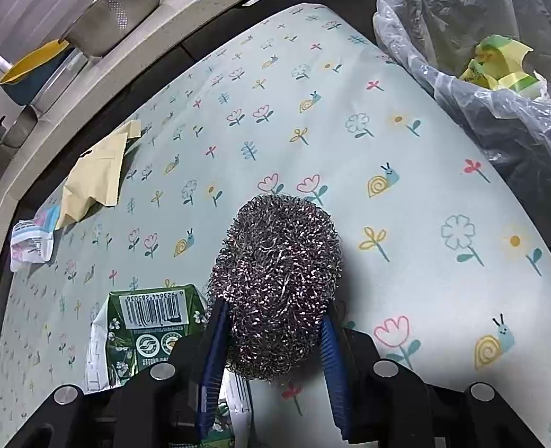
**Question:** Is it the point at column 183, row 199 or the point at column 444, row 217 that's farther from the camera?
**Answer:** point at column 183, row 199

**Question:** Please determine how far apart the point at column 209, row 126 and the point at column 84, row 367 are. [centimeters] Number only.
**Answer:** 23.8

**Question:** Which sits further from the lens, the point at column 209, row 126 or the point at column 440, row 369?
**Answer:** point at column 209, row 126

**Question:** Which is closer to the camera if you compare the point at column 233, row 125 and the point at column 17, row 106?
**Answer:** point at column 233, row 125

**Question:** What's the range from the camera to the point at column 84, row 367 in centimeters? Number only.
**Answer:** 22.2

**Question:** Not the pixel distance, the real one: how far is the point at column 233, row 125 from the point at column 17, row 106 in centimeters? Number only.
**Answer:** 115.3

